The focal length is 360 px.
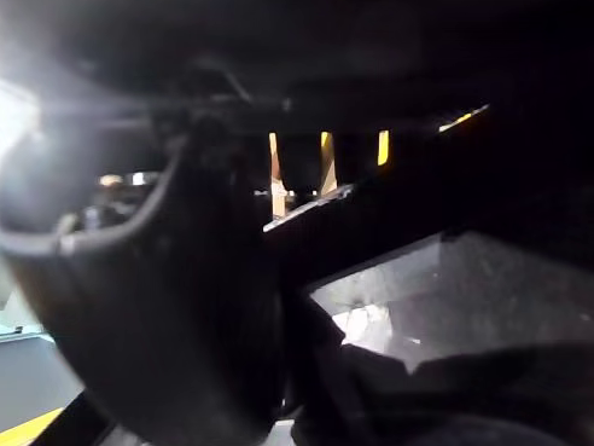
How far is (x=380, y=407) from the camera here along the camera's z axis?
0.079m

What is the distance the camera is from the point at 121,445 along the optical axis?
132 millimetres

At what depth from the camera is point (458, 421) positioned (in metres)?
0.074

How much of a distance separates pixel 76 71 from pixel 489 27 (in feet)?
0.183

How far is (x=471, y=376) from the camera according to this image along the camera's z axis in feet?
0.252

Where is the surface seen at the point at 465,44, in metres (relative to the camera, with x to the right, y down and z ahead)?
(0.023, -0.025, 0.050)

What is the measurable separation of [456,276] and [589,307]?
0.080 feet

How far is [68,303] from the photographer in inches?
1.81

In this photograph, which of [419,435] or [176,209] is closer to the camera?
[176,209]

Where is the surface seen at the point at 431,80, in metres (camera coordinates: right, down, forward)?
(0.020, -0.021, 0.055)

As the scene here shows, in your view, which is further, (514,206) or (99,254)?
(514,206)

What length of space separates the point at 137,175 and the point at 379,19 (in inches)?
1.51

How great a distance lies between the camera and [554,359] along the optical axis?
0.238ft

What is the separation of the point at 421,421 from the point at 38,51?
0.091 meters

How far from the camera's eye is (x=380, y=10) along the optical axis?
0.046 meters

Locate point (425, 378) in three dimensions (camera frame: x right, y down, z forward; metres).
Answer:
(0.027, 0.033, 0.079)

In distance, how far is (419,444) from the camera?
75mm

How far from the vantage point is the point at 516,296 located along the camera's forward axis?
78 mm
